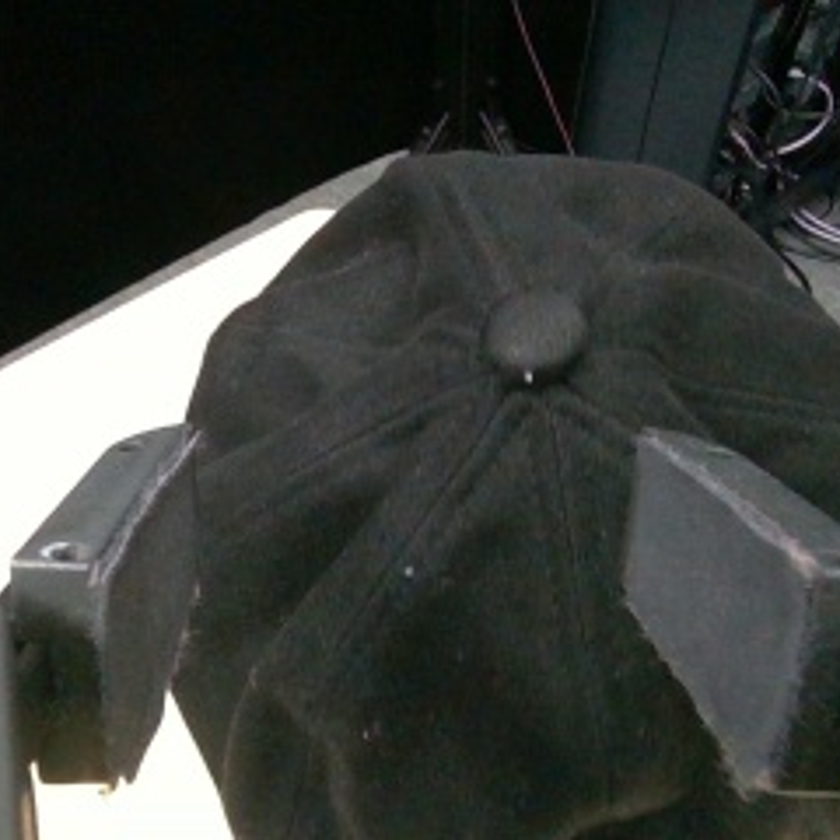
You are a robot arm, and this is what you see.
Could you tell me whether the top button at (x=537, y=330) would fit into a gap 0.04 metres wide?
yes

For this image, determine the depth of the top button at (x=537, y=330).
0.15 metres

